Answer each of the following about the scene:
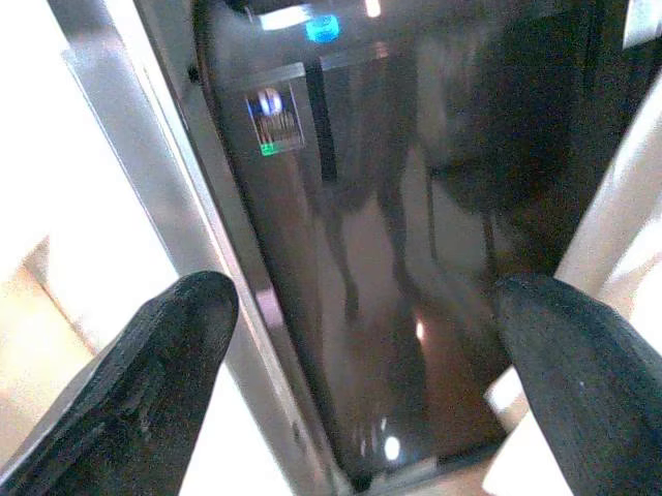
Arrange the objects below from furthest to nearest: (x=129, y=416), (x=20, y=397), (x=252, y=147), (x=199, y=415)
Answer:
(x=252, y=147) → (x=20, y=397) → (x=199, y=415) → (x=129, y=416)

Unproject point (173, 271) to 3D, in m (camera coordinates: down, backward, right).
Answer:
(0.018, -0.313, -0.120)

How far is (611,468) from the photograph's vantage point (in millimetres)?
64

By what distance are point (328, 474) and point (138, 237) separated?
64.0 cm

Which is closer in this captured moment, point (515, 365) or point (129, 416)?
point (129, 416)

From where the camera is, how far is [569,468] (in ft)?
0.24

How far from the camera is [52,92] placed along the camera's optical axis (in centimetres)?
23.3

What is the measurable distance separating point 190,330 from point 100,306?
0.27 meters

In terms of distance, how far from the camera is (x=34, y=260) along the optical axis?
10.30 inches

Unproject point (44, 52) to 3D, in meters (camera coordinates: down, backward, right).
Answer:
(-0.107, -0.229, -0.158)

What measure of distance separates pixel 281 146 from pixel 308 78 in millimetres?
74

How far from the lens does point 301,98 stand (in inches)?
16.70

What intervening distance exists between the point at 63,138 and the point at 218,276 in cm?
21.1

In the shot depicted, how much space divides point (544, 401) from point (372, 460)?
853mm

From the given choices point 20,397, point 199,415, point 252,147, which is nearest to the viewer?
point 199,415

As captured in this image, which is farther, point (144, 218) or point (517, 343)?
point (144, 218)

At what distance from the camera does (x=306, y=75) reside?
0.41 m

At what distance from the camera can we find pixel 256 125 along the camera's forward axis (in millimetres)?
430

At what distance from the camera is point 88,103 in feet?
0.84

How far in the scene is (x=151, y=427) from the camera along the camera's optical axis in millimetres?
64

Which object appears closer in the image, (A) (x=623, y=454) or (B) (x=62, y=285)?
(A) (x=623, y=454)

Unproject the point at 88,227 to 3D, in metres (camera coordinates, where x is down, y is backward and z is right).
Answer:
(-0.013, -0.272, -0.160)

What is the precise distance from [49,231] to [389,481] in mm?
760
